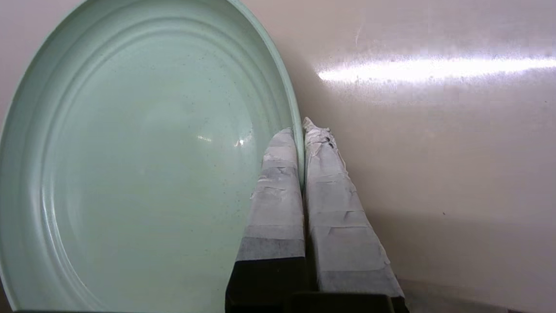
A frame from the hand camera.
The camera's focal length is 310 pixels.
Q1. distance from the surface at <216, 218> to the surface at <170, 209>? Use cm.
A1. ~2.9 centimeters

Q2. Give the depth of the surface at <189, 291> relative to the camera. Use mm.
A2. It's roughly 159 millimeters from the lens.

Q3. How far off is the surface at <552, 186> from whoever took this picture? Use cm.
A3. Roughly 13.7 centimeters.

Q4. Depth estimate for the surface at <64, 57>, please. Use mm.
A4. Looks like 175 millimeters.

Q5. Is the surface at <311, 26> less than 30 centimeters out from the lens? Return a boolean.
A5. true

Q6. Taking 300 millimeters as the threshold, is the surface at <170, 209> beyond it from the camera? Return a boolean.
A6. false

